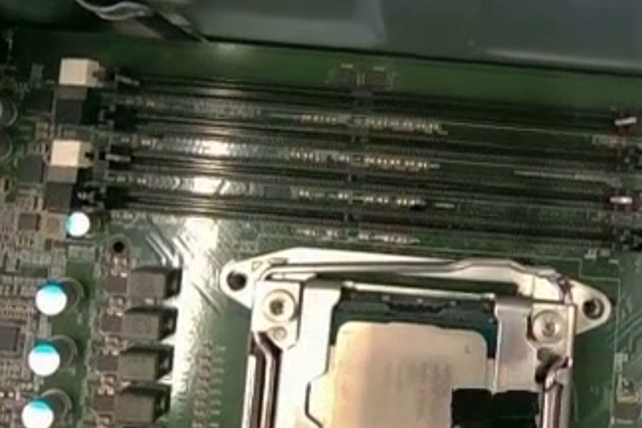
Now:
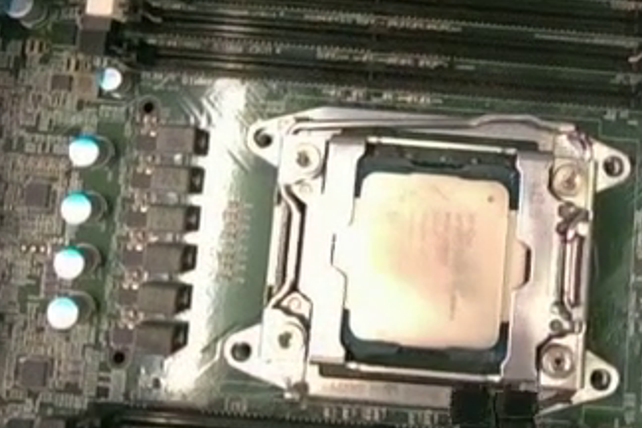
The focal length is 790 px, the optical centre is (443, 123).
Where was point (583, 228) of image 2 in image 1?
[562, 376]
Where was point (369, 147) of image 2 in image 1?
[345, 292]
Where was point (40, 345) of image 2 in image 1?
out of view
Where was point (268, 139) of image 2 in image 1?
[242, 281]
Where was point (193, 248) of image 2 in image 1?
[165, 393]
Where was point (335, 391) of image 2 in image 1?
out of view
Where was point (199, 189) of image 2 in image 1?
[171, 332]
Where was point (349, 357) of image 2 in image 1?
out of view
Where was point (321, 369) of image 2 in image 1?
out of view
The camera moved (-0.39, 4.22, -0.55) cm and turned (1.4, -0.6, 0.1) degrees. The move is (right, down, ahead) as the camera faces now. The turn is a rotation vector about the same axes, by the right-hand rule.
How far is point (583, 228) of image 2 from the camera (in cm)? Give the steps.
Same point in image 1: (562, 376)
Lens distortion: small
Corrected for the turn = (562, 376) rotated by (-1.4, 0.6, -0.1) degrees = (572, 398)
Parallax in y = 398 − 228 = 170 px
Pixels from centre = 398 − 123 = 275 px
Depth = (focal length × move down − pixels from centre × move ahead) ÷ parallax = (790 × 4.22 − 275 × (-0.55)) ÷ 170 = (3333.8 − (-151.25)) ÷ 170 = 3485.05 ÷ 170 = 20.5 cm
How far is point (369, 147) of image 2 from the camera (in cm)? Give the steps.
Same point in image 1: (345, 292)
Lens distortion: small
Corrected for the turn = (345, 292) rotated by (-1.4, 0.6, -0.1) degrees = (353, 312)
Parallax in y = 312 − 147 = 165 px
Pixels from centre = 312 − 123 = 189 px
Depth = (focal length × move down − pixels from centre × move ahead) ÷ parallax = (790 × 4.22 − 189 × (-0.55)) ÷ 165 = (3333.8 − (-103.95)) ÷ 165 = 3437.75 ÷ 165 = 20.8 cm
